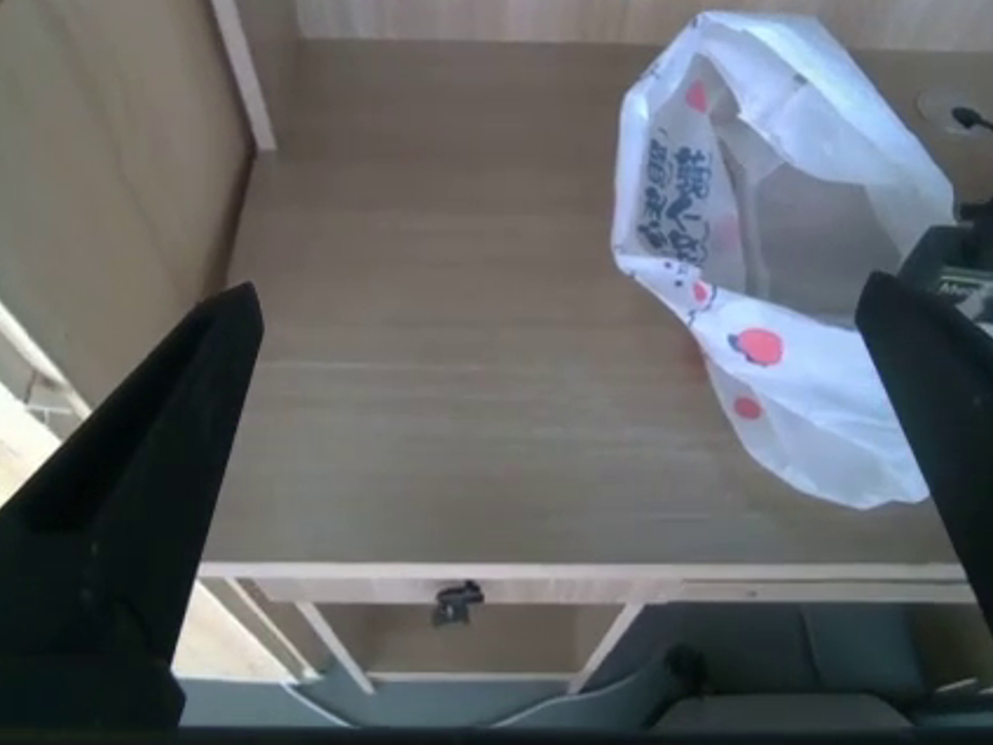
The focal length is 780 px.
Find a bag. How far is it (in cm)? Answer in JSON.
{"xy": [783, 190], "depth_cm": 60.3}
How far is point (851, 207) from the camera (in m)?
0.590
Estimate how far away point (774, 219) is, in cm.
59.2
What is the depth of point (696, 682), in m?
1.079
